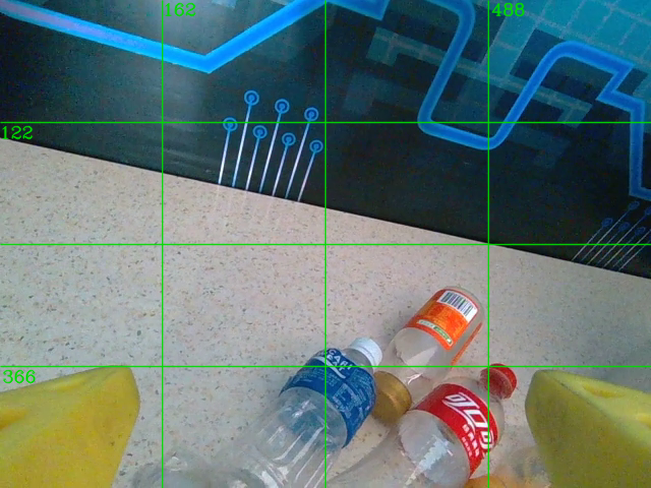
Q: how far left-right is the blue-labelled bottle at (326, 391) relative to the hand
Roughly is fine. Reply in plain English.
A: 3mm left, more or less.
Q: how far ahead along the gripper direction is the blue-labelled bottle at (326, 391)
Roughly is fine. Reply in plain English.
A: Looks like 129mm.
